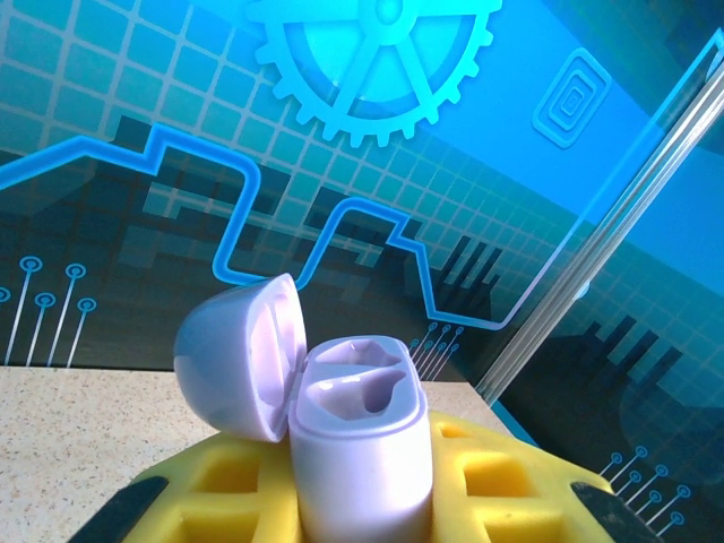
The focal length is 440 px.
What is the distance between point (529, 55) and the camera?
0.553 m

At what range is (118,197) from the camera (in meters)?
0.423

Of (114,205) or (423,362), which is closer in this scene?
(114,205)

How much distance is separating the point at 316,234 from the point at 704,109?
0.691 meters

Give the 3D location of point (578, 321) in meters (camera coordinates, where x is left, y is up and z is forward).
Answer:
(-0.422, -0.099, 0.853)

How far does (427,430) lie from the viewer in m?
0.061

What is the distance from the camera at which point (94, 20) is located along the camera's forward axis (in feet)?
1.133

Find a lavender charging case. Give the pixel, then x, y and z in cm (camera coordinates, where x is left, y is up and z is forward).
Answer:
[361, 453], at (0.0, -2.3, 5.5)

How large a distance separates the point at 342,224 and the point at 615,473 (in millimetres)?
651

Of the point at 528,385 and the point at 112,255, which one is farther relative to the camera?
the point at 528,385

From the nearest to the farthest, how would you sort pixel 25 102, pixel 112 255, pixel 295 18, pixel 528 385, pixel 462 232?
pixel 25 102 < pixel 295 18 < pixel 112 255 < pixel 462 232 < pixel 528 385

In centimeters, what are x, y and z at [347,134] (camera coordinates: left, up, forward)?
(1.6, 15.5, 50.0)

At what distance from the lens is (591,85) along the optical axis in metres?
0.627

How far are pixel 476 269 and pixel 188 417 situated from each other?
48.9 cm

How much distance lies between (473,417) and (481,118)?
540mm

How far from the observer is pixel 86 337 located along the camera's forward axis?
0.483 metres

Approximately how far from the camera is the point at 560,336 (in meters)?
0.875

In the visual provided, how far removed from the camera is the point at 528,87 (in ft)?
1.901
